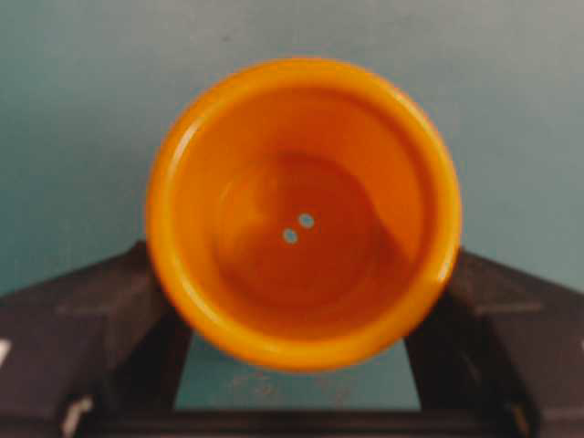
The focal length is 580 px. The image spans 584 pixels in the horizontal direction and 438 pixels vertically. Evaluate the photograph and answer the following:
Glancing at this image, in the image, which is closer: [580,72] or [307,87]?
[307,87]

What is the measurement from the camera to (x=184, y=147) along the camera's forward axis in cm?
11.0

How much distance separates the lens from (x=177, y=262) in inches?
4.17

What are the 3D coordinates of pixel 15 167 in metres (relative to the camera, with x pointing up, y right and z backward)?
(0.022, -0.120, -0.261)

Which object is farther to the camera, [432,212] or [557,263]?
[557,263]

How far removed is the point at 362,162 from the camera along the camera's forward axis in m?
0.138

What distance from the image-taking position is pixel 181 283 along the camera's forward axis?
0.105 m

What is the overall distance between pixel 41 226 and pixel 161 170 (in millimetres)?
171

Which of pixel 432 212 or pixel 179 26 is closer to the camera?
pixel 432 212

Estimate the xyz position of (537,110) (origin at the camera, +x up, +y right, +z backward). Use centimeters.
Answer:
(4.7, 11.4, -25.9)

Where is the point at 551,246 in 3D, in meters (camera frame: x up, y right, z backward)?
(-0.014, 0.116, -0.249)

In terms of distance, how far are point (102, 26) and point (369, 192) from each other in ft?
0.602

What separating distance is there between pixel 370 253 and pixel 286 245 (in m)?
0.022

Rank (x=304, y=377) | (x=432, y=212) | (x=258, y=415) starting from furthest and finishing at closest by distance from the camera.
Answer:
(x=304, y=377) → (x=432, y=212) → (x=258, y=415)

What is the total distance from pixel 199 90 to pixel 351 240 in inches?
5.50

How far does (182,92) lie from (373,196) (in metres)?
0.148

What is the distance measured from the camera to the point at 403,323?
10.5cm

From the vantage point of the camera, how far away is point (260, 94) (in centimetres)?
11.2

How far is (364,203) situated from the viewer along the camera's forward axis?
150mm

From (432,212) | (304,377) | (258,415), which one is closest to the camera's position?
(258,415)

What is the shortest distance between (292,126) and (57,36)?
0.188m

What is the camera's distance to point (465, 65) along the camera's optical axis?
0.264 meters

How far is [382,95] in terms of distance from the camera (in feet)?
0.362
